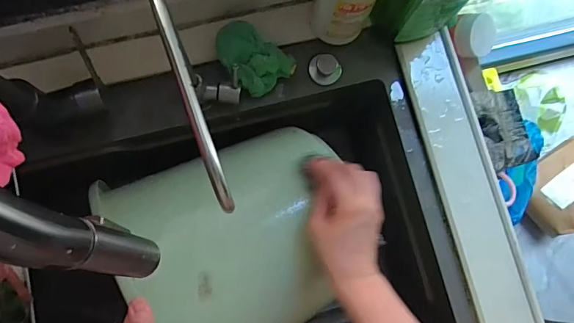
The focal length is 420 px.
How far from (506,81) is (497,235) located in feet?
3.454

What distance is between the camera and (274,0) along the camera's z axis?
53.4cm

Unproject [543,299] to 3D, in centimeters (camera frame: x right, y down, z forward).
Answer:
(83.0, 44.5, 136.4)

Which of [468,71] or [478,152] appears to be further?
[468,71]

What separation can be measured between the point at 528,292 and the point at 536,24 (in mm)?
1151

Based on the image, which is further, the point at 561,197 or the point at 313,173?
the point at 561,197

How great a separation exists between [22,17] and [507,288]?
0.637 metres

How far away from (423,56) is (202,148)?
0.394 meters

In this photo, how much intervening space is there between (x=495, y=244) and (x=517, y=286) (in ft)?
0.182

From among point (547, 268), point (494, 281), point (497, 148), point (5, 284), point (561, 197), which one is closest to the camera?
point (5, 284)

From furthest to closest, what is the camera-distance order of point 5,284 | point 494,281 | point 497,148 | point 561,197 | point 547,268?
point 547,268, point 561,197, point 497,148, point 494,281, point 5,284

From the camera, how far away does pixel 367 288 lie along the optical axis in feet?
1.363

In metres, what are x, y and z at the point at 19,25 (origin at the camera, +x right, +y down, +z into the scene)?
(-0.292, -0.149, 0.460)

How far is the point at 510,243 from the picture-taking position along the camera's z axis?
20.57 inches

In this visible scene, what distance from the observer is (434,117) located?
1.796ft

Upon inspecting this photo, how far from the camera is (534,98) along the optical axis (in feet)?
3.804

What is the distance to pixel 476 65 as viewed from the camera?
653 millimetres

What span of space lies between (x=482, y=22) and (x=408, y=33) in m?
0.194

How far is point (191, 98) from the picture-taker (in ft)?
0.854

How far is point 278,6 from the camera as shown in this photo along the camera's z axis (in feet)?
1.800

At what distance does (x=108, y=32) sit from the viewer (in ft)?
1.566

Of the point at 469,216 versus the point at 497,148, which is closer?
the point at 469,216

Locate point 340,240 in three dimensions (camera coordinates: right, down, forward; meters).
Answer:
(0.056, 0.082, 0.439)
